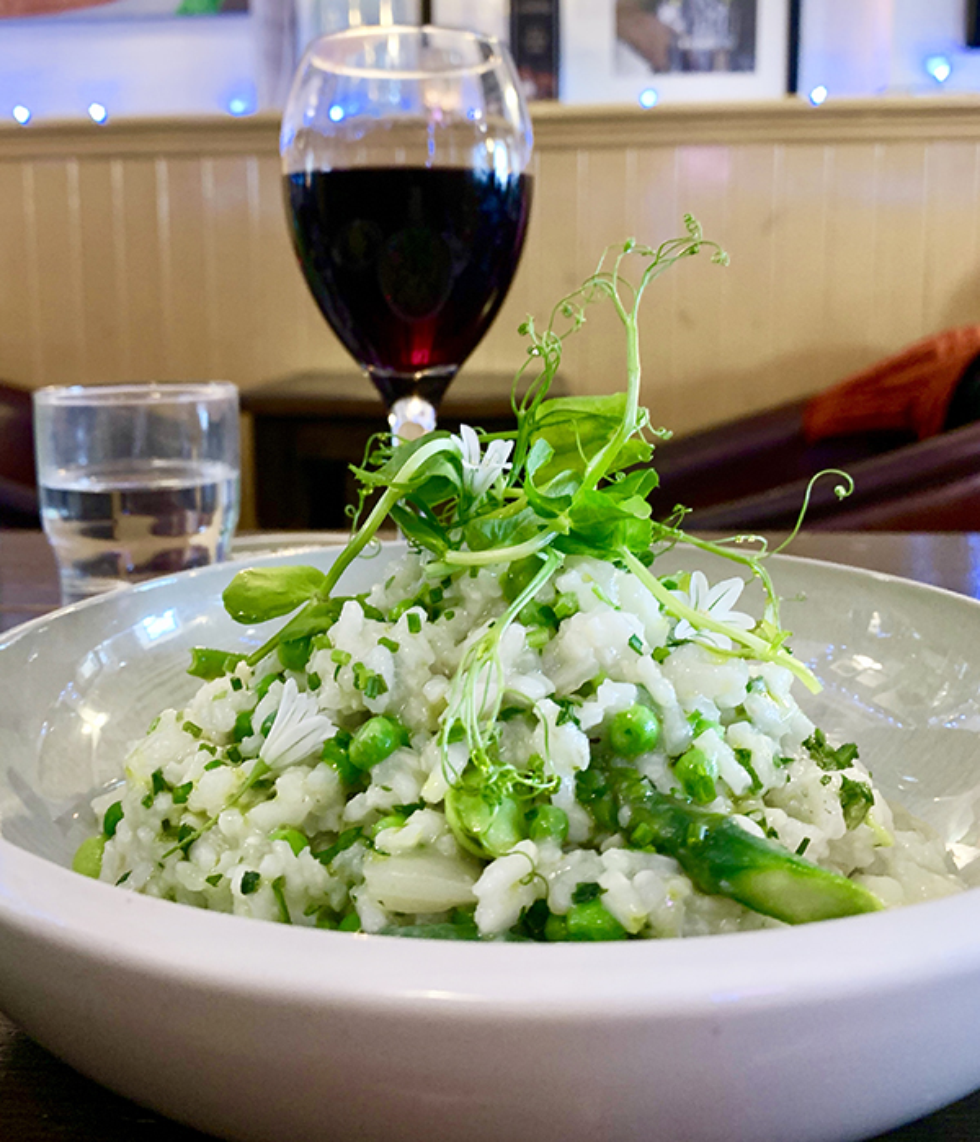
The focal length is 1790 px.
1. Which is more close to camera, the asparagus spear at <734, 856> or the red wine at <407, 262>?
The asparagus spear is closest.
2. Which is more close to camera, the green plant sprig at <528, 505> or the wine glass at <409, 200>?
The green plant sprig is closest.
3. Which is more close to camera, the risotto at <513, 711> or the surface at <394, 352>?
The risotto at <513, 711> is closest.
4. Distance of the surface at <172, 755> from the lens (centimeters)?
Looks like 37.5cm.
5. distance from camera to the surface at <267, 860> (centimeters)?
Maybe 33.0cm.
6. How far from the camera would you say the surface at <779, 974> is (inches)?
The camera is 10.0in from the surface at <779, 974>.
